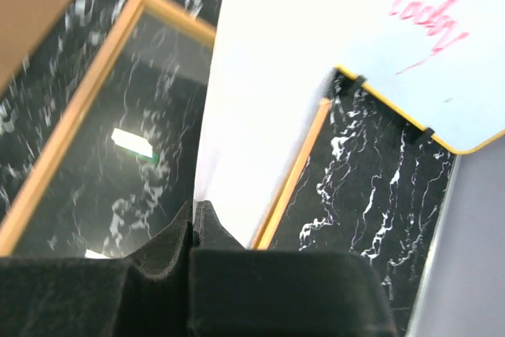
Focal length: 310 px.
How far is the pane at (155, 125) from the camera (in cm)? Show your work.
Physical size ~ 33.8 cm
Edges: (87, 252), (200, 44)
Size in pixels = sqrt((200 - 87)**2 + (252 - 44)**2) = 237 px
Depth = focal length * physical size / size in pixels = 310 * 33.8 / 237 = 44.2 cm
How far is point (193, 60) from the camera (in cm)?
45.0
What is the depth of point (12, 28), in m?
0.394
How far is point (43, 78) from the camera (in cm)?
40.4
